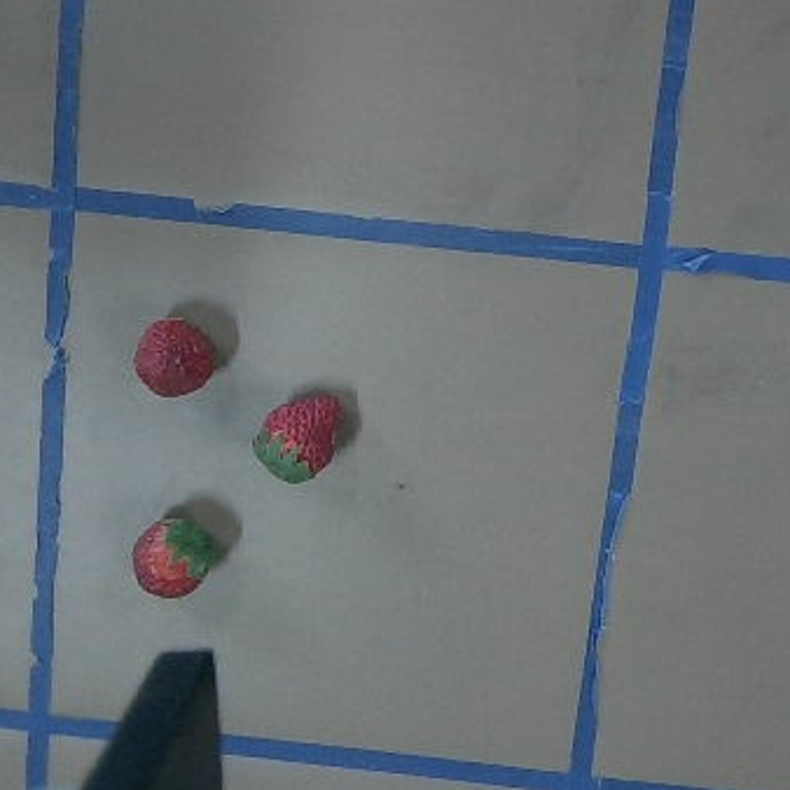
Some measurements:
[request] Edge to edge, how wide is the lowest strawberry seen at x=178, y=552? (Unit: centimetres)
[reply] Roughly 3.1 cm
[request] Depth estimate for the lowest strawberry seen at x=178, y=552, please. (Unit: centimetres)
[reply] Roughly 44.1 cm
